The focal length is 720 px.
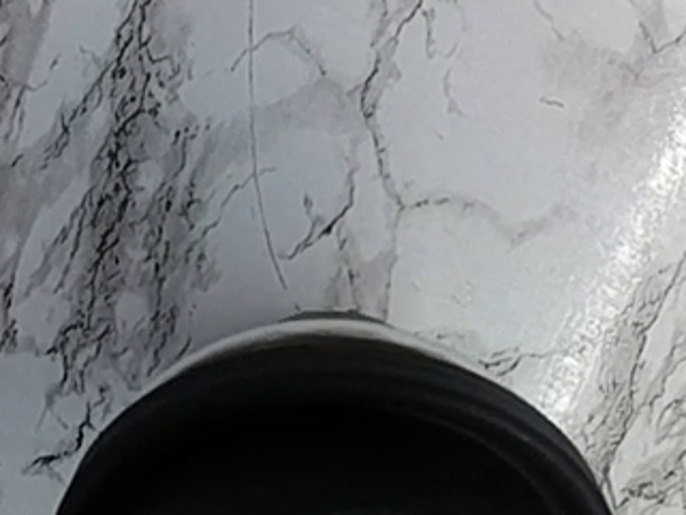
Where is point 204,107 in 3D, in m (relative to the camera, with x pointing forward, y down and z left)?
(0.215, -0.046, 0.042)

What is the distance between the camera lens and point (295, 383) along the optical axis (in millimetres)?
85

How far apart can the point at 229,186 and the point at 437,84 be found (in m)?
0.070

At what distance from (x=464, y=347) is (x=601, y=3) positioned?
0.120m

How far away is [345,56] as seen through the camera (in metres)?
0.215

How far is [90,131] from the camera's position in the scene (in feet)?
0.705

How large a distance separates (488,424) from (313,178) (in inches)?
5.59

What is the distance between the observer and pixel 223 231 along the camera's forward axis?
0.218 m

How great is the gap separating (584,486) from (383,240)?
13.7 centimetres

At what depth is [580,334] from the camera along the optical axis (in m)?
0.222

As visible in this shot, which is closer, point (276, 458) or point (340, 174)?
point (276, 458)

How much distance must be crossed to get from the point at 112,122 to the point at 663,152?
0.176 m

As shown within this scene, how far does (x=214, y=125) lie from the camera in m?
0.216

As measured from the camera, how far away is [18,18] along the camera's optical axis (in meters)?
0.212

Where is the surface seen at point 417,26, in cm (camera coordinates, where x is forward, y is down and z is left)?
(21.5, -7.1, -2.3)

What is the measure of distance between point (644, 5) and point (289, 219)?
5.36 inches

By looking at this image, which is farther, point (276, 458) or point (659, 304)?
point (659, 304)

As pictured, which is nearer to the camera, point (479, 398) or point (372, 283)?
point (479, 398)

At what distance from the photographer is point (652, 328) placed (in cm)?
22.3

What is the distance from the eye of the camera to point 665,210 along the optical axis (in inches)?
8.66

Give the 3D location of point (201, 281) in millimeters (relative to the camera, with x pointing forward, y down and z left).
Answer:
(219, 7, 43)
